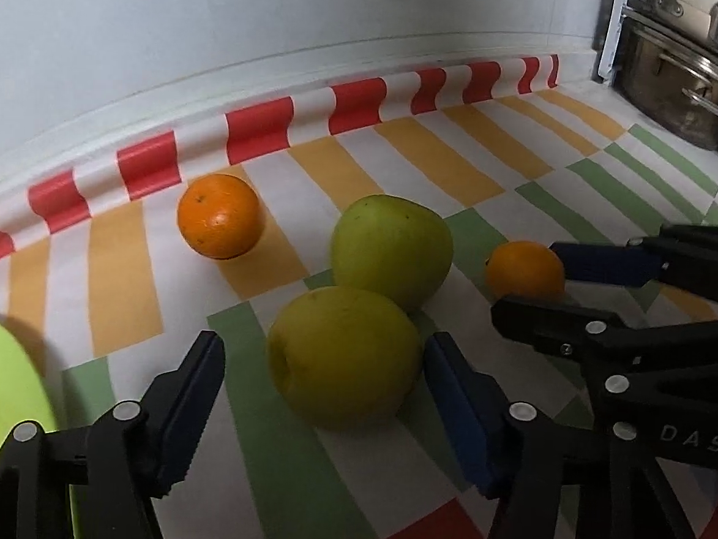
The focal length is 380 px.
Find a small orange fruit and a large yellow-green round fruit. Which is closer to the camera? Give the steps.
Small orange fruit: pixel (221, 213), depth ~ 16.8 cm
Large yellow-green round fruit: pixel (343, 351), depth ~ 9.9 cm
Compare the depths: 9.9 < 16.8
Closer to the camera: large yellow-green round fruit
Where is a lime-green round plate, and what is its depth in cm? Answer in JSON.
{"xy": [13, 381], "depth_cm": 11.3}
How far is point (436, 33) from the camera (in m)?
0.277
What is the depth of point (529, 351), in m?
0.141
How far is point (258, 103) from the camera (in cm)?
22.5
